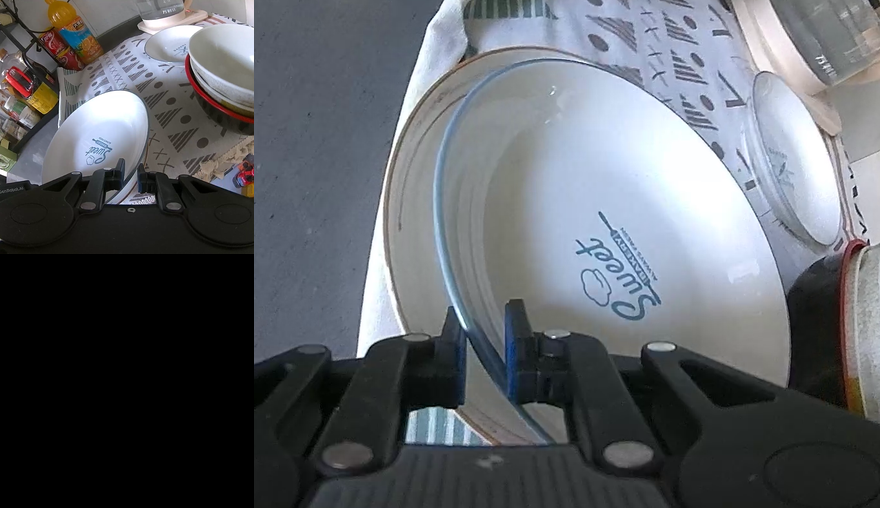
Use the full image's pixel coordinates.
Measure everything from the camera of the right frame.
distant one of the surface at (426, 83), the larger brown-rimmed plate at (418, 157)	surface at (426, 83)
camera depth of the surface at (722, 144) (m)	0.382
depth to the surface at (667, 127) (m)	0.258
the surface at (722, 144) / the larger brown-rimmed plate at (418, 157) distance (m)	0.289
